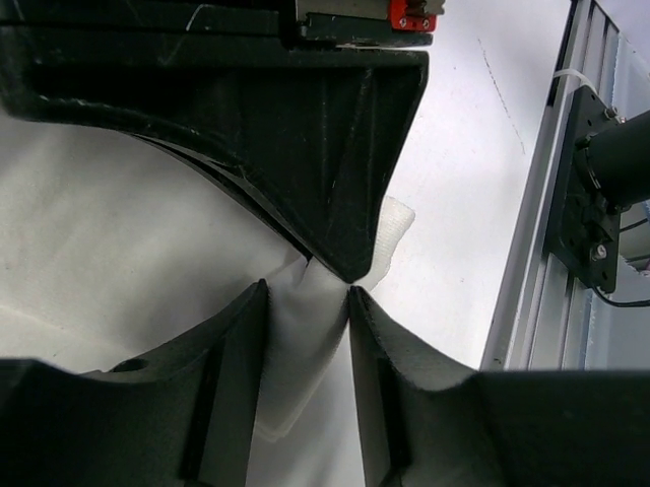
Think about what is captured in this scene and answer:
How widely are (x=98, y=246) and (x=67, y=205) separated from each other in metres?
0.02

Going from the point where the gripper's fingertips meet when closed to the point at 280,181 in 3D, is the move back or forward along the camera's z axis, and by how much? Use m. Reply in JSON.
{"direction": "back", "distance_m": 0.051}

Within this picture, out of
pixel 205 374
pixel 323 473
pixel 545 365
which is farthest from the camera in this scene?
pixel 545 365

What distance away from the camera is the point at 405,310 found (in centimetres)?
19.8

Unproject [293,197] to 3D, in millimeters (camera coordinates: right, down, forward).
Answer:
(-8, -13, 104)

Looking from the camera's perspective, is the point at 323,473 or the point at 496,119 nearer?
the point at 323,473

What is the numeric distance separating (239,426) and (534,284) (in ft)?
0.73

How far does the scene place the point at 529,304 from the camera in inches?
9.76

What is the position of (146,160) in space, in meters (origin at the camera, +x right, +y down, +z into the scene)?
(-0.069, -0.033, 0.154)

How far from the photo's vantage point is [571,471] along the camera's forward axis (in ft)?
0.10

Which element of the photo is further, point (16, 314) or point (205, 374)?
point (16, 314)

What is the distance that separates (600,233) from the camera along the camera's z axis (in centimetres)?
28.9

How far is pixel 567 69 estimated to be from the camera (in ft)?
1.25

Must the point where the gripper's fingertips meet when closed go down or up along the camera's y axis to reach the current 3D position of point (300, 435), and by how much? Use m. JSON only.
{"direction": "down", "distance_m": 0.056}

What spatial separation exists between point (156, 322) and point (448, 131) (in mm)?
210

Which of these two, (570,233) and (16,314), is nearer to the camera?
(16,314)

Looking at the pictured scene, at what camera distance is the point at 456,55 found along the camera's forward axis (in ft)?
0.95

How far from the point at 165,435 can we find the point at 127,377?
0.45 inches

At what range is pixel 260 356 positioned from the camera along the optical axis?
13.1cm

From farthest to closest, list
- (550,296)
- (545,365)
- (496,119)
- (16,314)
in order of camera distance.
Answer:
(496,119) → (550,296) → (545,365) → (16,314)

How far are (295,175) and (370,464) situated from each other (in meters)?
0.07

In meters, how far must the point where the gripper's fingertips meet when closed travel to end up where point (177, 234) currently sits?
0.06

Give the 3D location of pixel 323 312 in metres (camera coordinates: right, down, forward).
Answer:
(0.000, 0.024, 0.140)

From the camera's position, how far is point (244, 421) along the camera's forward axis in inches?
4.22

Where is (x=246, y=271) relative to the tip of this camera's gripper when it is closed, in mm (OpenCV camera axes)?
(-25, -7, 12)

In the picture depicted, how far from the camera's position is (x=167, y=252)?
0.485 feet

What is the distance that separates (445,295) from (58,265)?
0.579ft
